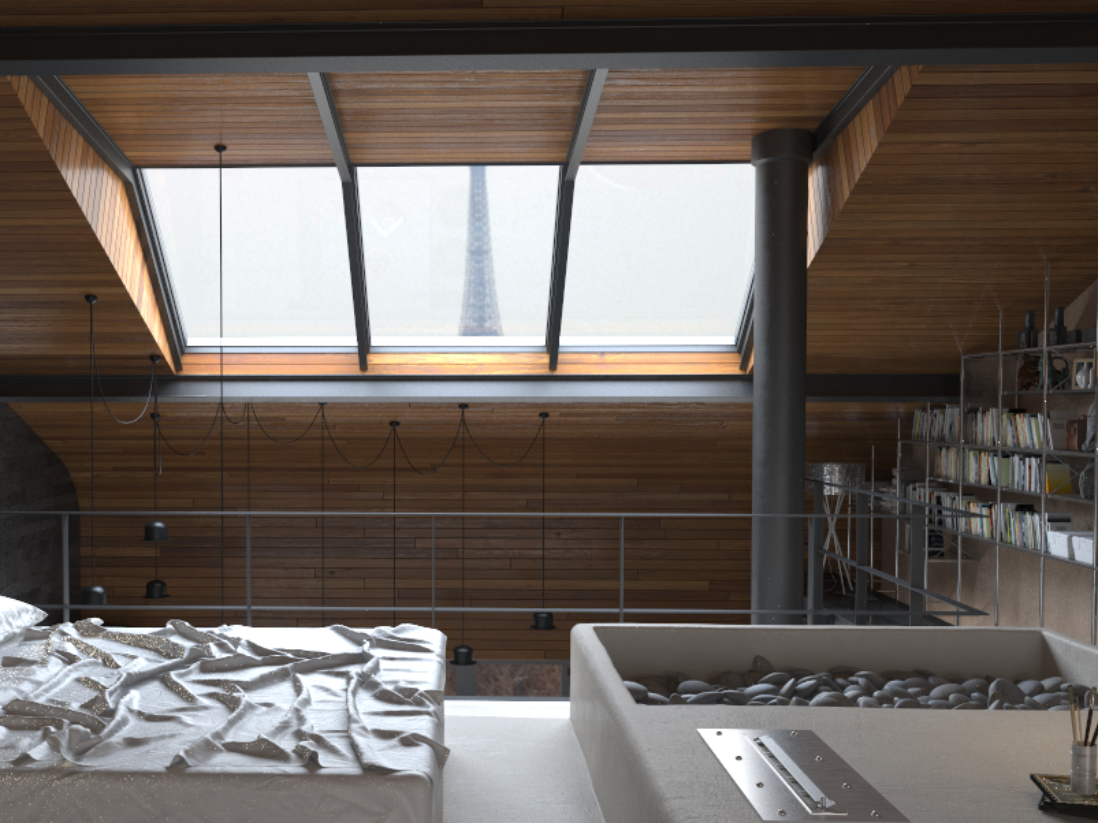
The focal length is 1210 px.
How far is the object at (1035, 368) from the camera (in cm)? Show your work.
Edge pixels: (1017, 372), (1069, 372)
Physical span ≈ 30.4 cm
Apparent span = 1069 − 1017 = 52 px
Depth = focal length × physical span ÷ apparent span = 1210 × 30.4 ÷ 52 = 707.4 cm
